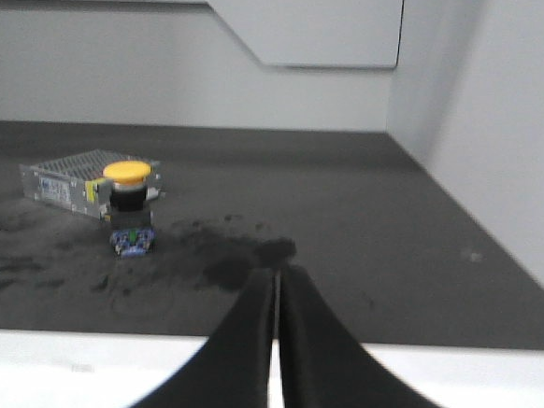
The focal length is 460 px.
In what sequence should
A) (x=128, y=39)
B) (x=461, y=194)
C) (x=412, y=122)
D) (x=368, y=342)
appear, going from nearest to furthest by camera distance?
(x=368, y=342) → (x=461, y=194) → (x=412, y=122) → (x=128, y=39)

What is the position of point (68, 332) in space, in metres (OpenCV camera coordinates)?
(-0.133, 0.084, 0.310)

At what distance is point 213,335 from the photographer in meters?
0.09

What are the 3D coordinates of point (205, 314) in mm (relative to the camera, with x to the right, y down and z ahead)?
(-47, 78, 332)

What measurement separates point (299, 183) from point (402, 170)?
0.560 feet

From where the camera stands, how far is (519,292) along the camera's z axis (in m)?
0.37

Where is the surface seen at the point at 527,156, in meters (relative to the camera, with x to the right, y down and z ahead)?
(0.229, -0.043, 0.414)

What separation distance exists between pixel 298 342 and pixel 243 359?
0.01 metres

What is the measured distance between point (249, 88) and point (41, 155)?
420mm

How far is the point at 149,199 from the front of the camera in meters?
0.54

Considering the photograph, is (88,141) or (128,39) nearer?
(88,141)

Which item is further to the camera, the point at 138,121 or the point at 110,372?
the point at 138,121

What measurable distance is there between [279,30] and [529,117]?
23.04 inches

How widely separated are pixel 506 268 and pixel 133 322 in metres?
0.31

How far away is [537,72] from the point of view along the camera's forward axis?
40.5 centimetres

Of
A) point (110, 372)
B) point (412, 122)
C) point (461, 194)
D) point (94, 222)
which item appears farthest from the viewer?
point (412, 122)

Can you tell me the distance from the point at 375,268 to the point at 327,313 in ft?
1.05

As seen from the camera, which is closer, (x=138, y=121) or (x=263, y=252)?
(x=263, y=252)

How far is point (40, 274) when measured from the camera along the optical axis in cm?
37.9

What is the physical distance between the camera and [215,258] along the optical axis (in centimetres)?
41.3

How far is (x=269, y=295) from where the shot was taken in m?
0.10

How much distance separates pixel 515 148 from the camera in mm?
436

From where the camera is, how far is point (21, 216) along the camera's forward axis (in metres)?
0.49
